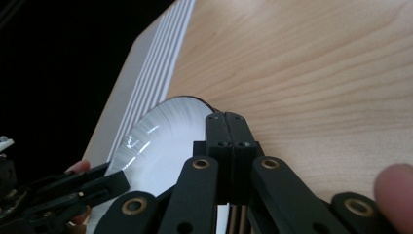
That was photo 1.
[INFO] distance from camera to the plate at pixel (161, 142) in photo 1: 21.0 cm
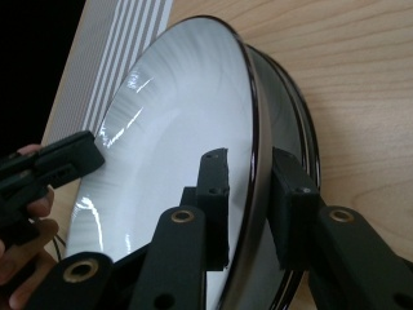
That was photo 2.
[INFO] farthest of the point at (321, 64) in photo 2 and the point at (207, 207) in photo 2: the point at (321, 64) in photo 2
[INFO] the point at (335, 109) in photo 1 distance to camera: 13.5 cm
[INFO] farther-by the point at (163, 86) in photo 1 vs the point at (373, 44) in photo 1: 21.1 cm
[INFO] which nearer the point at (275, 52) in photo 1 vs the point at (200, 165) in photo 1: the point at (200, 165) in photo 1
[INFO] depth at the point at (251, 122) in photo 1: 18.0 cm
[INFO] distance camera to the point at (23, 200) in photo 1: 20.3 cm
